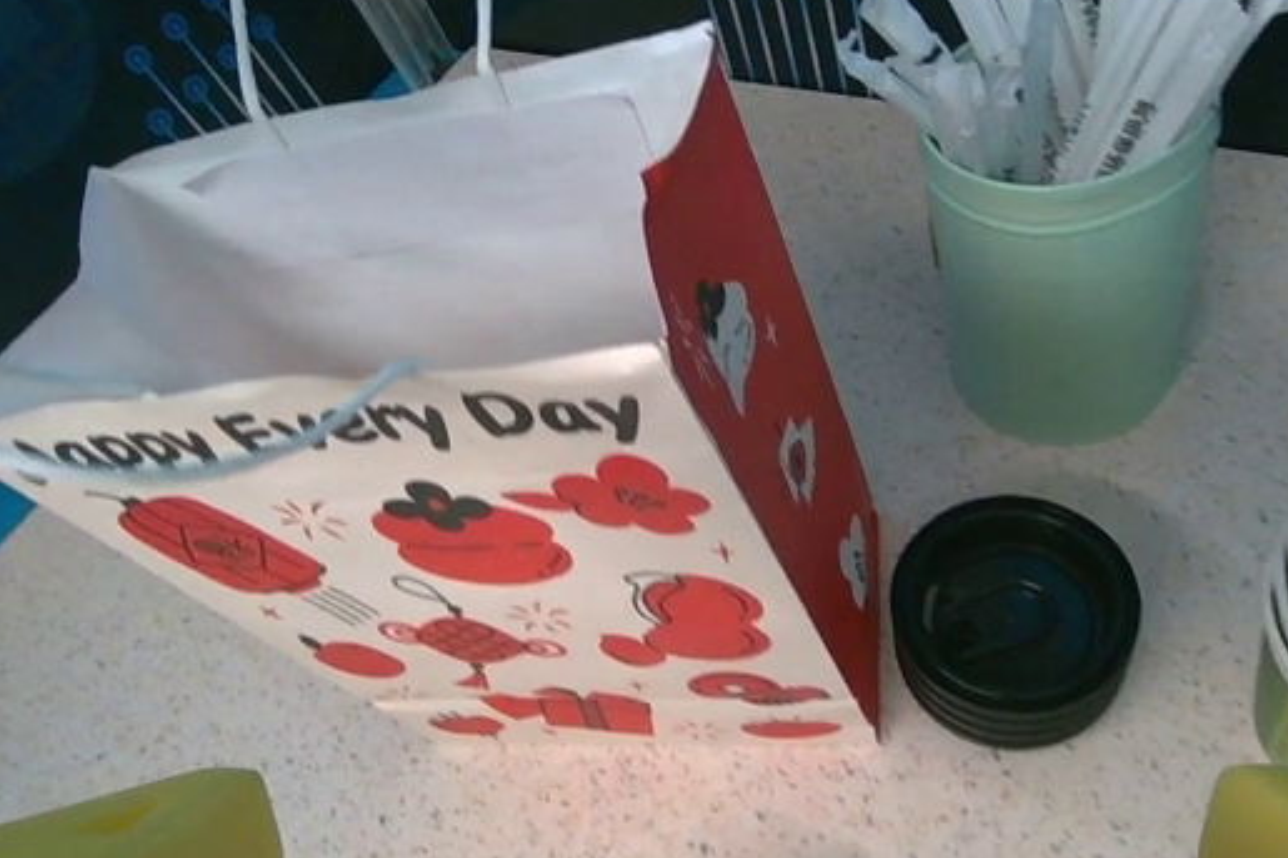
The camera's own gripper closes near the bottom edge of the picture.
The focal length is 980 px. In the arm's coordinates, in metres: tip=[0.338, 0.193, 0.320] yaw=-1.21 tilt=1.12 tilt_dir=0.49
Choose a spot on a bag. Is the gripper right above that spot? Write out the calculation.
Bag: pixel (443, 494)
Going straight down, the gripper lands: below the picture
Gap right in the picture ≈ -0.105 m
Gap up in the picture ≈ 0.120 m
Picture right, in the arm's axes = (cos(yaw), sin(yaw)) = (cos(-1.21), sin(-1.21)) = (0.353, -0.936)
Picture up, in the arm's axes = (-sin(yaw), cos(yaw)) = (0.936, 0.353)
Move = gap right * picture right + gap up * picture up = -0.105 * (0.353, -0.936) + 0.120 * (0.936, 0.353) = (0.075, 0.141) m
New position = tip + move = (0.338, 0.193) + (0.075, 0.141) = (0.413, 0.334) m
Length of the move = sqrt(0.075^2 + 0.141^2) = 0.160 m
Lined up (within 0.02 m)? 0.160 >= 0.02, so no
